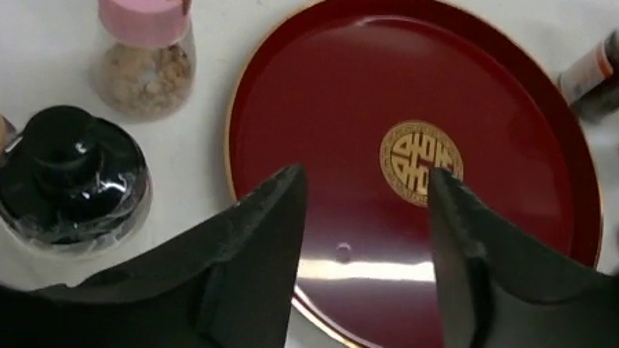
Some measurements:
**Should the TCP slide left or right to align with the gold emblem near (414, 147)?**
right

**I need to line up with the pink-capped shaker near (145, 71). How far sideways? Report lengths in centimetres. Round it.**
13 to the left

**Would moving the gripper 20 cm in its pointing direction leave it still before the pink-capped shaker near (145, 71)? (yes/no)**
No

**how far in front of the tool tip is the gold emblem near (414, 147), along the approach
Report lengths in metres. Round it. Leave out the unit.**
0.17

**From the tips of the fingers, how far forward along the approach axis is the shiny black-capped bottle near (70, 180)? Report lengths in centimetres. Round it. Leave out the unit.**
3

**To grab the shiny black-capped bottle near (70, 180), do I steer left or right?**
left

